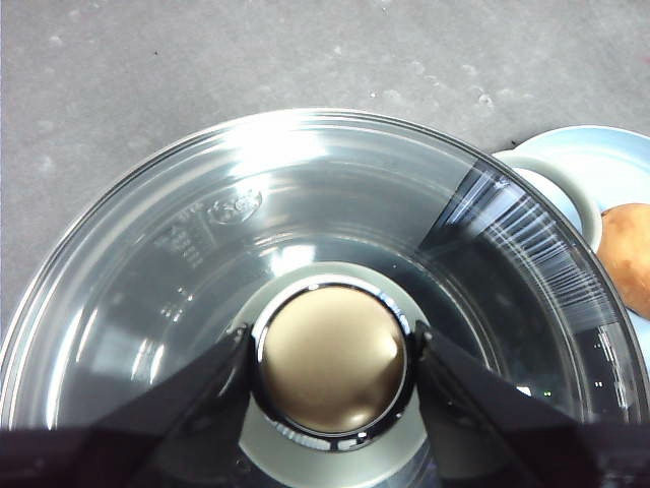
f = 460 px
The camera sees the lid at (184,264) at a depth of 21.5 centimetres.
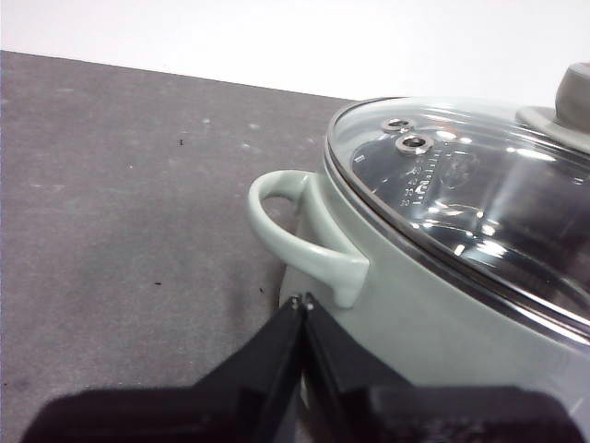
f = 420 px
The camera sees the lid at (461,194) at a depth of 30.1 centimetres.
